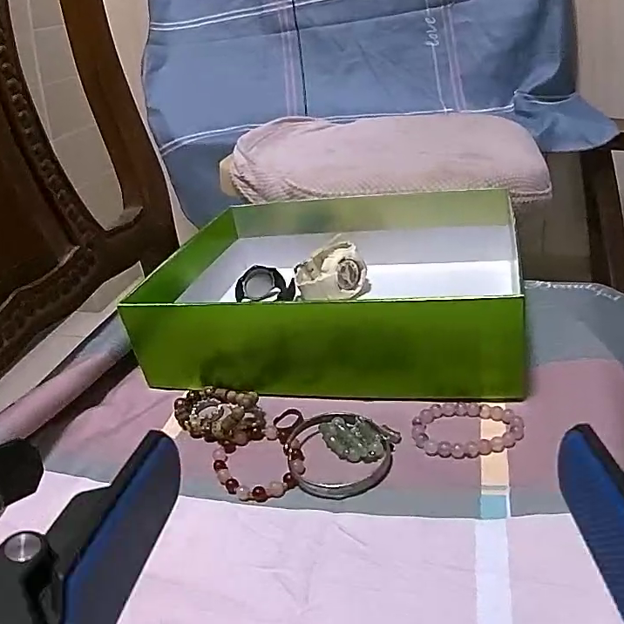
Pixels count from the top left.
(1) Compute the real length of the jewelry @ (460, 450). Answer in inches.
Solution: 2.6 inches end to end.
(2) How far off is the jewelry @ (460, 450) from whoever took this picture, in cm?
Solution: It's roughly 28.7 centimeters from the lens.
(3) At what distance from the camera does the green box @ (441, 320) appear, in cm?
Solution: I'd say 30.1 centimeters.
